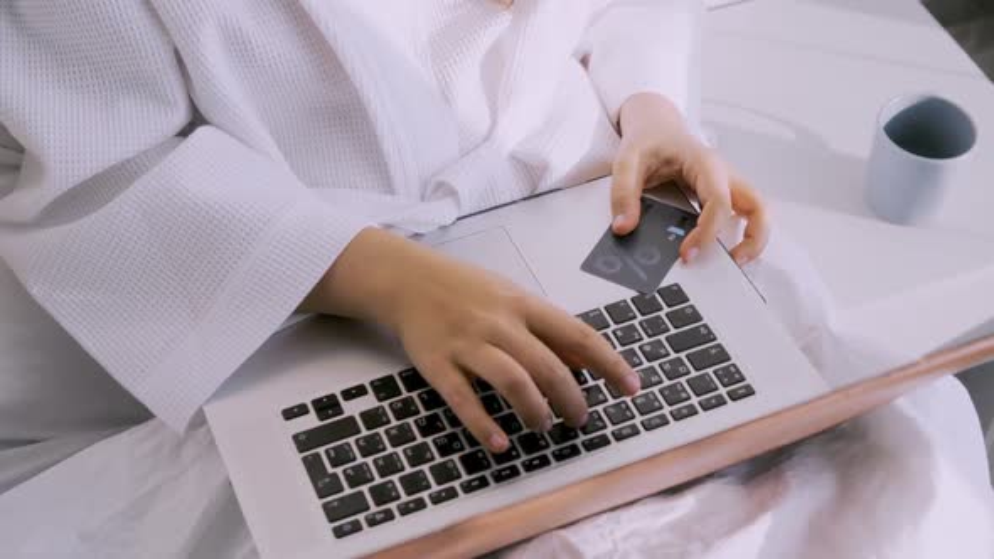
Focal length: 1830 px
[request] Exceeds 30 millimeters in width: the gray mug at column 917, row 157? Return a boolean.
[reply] true
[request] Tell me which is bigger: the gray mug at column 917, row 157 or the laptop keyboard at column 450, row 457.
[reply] laptop keyboard
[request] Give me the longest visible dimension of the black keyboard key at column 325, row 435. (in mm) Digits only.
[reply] 37
